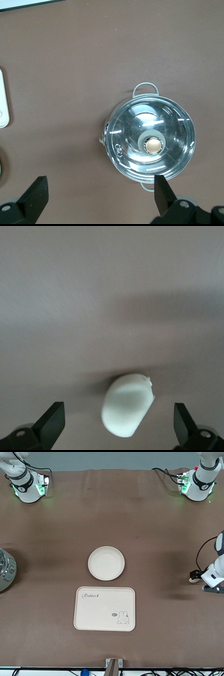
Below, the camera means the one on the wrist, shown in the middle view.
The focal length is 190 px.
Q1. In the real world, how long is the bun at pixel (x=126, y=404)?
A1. Roughly 2.8 inches

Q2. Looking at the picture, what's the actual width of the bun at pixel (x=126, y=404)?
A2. Roughly 1.9 inches

